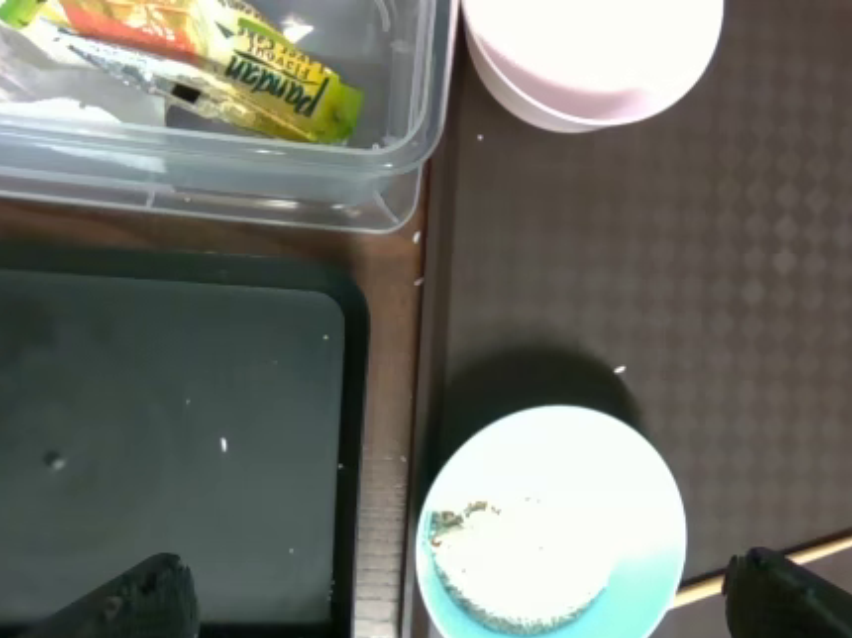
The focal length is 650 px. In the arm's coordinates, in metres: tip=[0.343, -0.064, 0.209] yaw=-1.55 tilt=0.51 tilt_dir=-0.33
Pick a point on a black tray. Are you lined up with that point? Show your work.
Black tray: pixel (155, 353)
Spot straight below the gripper: (368, 434)
Offset right in the image ≈ -0.096 m
Offset up in the image ≈ 0.037 m
Image right, in the arm's axes = (cos(yaw), sin(yaw)) = (cos(-1.55), sin(-1.55)) = (0.021, -1.000)
Image up, in the arm's axes = (-sin(yaw), cos(yaw)) = (1.000, 0.021)
Move = offset right * image right + offset up * image up = -0.096 * (0.021, -1.000) + 0.037 * (1.000, 0.021) = (0.035, 0.097) m
Target = tip + move = (0.343, -0.064) + (0.035, 0.097) = (0.378, 0.033) m
Length of the move = sqrt(0.035^2 + 0.097^2) = 0.103 m
Lined up (within 0.02 m)? 0.103 >= 0.02, so no
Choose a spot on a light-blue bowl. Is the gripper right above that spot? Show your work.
Light-blue bowl: pixel (559, 452)
Spot straight below the gripper: (368, 434)
Offset right in the image ≈ 0.090 m
Offset up in the image ≈ -0.007 m
Image right, in the arm's axes = (cos(yaw), sin(yaw)) = (cos(-1.55), sin(-1.55)) = (0.021, -1.000)
Image up, in the arm's axes = (-sin(yaw), cos(yaw)) = (1.000, 0.021)
Move = offset right * image right + offset up * image up = 0.090 * (0.021, -1.000) + (-0.007) * (1.000, 0.021) = (-0.005, -0.090) m
Target = tip + move = (0.343, -0.064) + (-0.005, -0.090) = (0.338, -0.154) m
Length of the move = sqrt((-0.005)^2 + (-0.090)^2) = 0.090 m
Lined up (within 0.02 m)? 0.090 >= 0.02, so no
